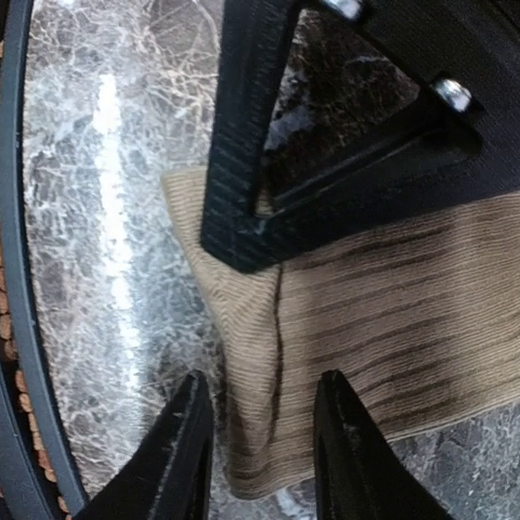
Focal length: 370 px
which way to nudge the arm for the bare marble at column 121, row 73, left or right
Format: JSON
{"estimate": "left"}
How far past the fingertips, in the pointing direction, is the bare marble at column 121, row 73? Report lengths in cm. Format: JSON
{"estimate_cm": 6.3}
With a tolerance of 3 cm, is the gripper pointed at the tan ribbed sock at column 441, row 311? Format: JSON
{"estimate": false}
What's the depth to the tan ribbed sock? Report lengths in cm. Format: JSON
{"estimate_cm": 10.8}
